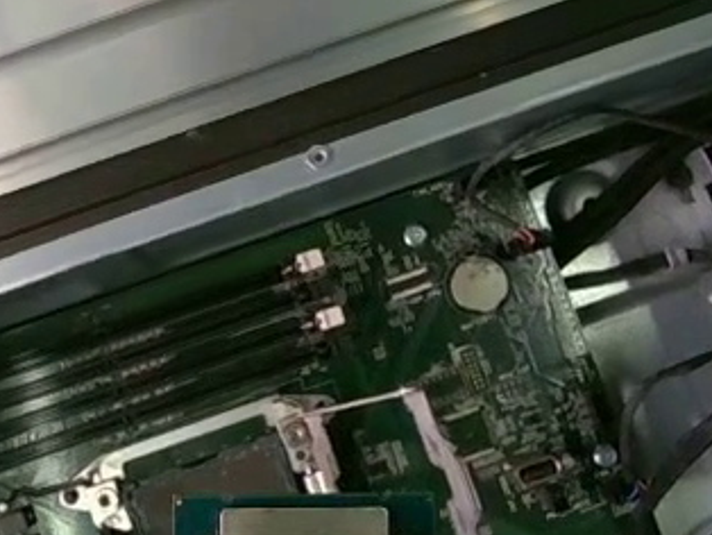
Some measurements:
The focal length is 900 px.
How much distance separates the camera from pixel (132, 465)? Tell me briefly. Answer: Somewhere near 31.2 centimetres.
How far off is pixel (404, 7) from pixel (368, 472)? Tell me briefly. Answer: It's about 18.1 centimetres.
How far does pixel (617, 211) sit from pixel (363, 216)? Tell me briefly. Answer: It's about 9.5 centimetres.
